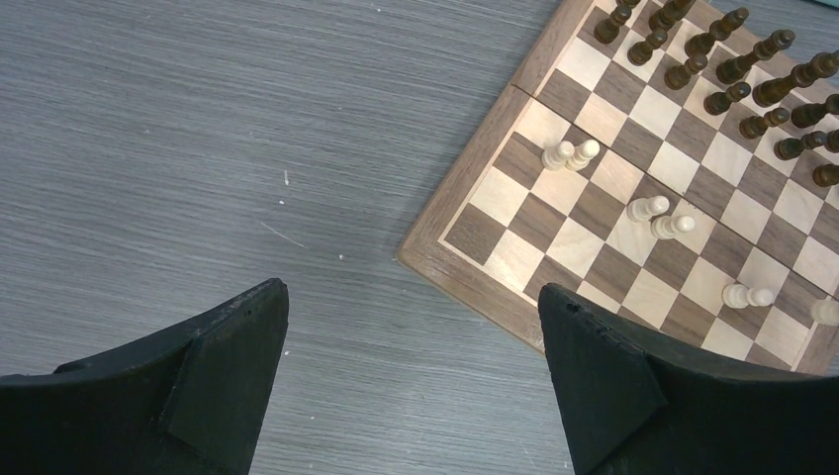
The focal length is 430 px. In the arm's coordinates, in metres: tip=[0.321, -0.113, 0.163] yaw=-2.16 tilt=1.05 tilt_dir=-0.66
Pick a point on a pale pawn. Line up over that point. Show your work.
Pale pawn: at (741, 296)
Spot straight below the gripper: (391, 303)
Offset right in the picture ≈ 0.230 m
Offset up in the picture ≈ 0.003 m
Picture right, in the arm's axes = (cos(yaw), sin(yaw)) = (cos(-2.16), sin(-2.16)) = (-0.556, -0.831)
Picture up, in the arm's axes = (-sin(yaw), cos(yaw)) = (0.831, -0.556)
Move = offset right × picture right + offset up × picture up = 0.230 × (-0.556, -0.831) + 0.003 × (0.831, -0.556) = (-0.125, -0.193) m
New position = tip + move = (0.321, -0.113) + (-0.125, -0.193) = (0.196, -0.306) m
Length of the move = √((-0.125)² + (-0.193)²) = 0.230 m
Lined up already (within 0.02 m)? 0.230 ≥ 0.02, so no
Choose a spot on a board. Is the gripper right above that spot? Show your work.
Board: at (522, 227)
Spot straight below the gripper: (391, 303)
Offset right in the picture ≈ 0.085 m
Offset up in the picture ≈ 0.049 m
Picture right, in the arm's axes = (cos(yaw), sin(yaw)) = (cos(-2.16), sin(-2.16)) = (-0.556, -0.831)
Picture up, in the arm's axes = (-sin(yaw), cos(yaw)) = (0.831, -0.556)
Move = offset right × picture right + offset up × picture up = 0.085 × (-0.556, -0.831) + 0.049 × (0.831, -0.556) = (-0.007, -0.098) m
New position = tip + move = (0.321, -0.113) + (-0.007, -0.098) = (0.314, -0.211) m
Length of the move = √((-0.007)² + (-0.098)²) = 0.098 m
Lined up (within 0.02 m)? 0.098 ≥ 0.02, so no
